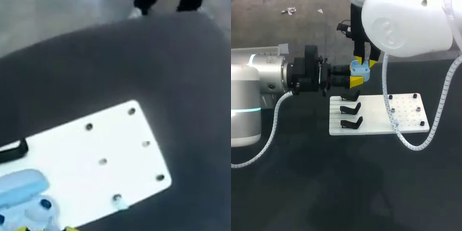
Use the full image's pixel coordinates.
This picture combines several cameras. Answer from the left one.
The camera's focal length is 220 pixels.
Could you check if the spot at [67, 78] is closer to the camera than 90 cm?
Yes

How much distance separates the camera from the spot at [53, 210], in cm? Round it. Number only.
13

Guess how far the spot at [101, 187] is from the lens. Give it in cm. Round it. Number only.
32

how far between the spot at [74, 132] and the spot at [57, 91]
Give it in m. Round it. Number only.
0.08

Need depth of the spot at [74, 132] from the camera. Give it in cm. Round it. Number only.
34

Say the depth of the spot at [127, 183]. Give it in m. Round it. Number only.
0.33

